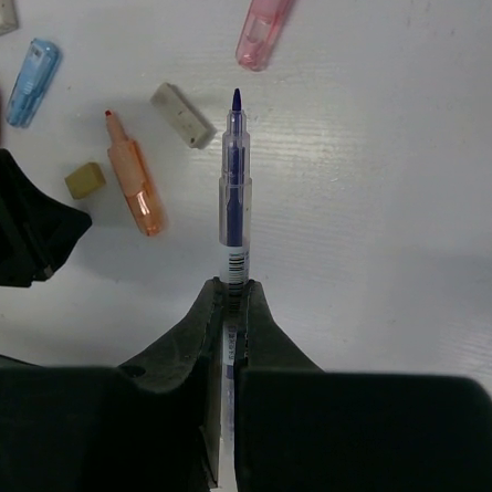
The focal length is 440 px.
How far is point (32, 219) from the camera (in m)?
0.310
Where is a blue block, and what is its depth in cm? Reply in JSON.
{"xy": [33, 66], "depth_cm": 38.3}
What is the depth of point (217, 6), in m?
0.328
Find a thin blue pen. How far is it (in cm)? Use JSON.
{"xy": [234, 194], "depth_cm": 12.1}
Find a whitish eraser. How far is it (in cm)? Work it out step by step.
Pixel: (182, 115)
Endpoints: (158, 88), (208, 144)
Size in pixels = √((208 − 158)² + (144 − 88)²) = 75 px
True size ≈ 6.0 cm
Depth = focal length × true size ÷ size in pixels = 440 × 6.0 ÷ 75 = 35.2 cm
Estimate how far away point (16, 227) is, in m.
0.293
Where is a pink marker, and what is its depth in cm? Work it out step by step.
Pixel: (269, 17)
Endpoints: (248, 10), (284, 23)
Size in pixels = √((284 − 248)² + (23 − 10)²) = 38 px
True size ≈ 2.8 cm
Depth = focal length × true size ÷ size in pixels = 440 × 2.8 ÷ 38 = 32.4 cm
